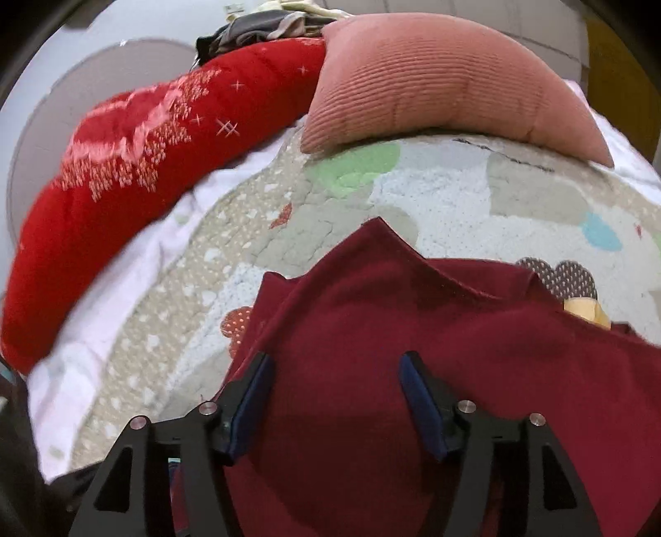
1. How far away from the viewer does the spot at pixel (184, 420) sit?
67 mm.
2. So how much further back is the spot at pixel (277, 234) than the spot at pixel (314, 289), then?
The spot at pixel (277, 234) is farther by 72 mm.
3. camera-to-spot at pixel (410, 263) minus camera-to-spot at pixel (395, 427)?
Around 36 mm deeper.
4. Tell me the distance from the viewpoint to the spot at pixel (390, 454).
91 mm from the camera.
